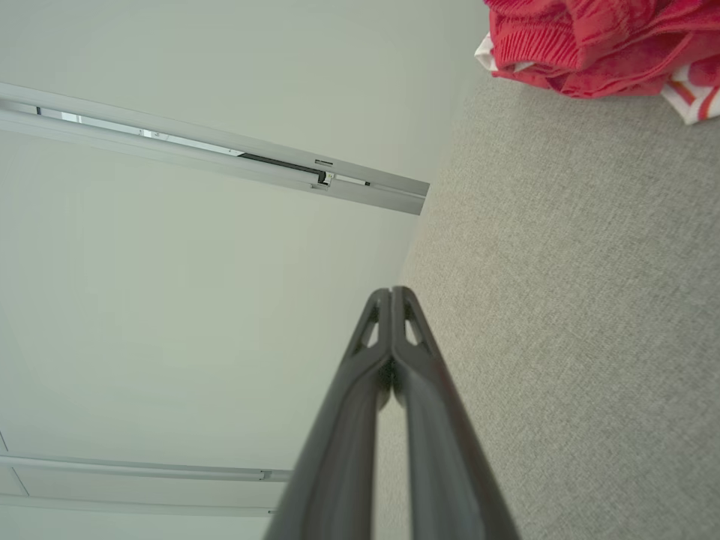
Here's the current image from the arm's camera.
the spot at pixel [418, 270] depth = 425 mm
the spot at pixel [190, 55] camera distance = 581 mm
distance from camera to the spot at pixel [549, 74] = 196 mm
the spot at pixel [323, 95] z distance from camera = 626 mm
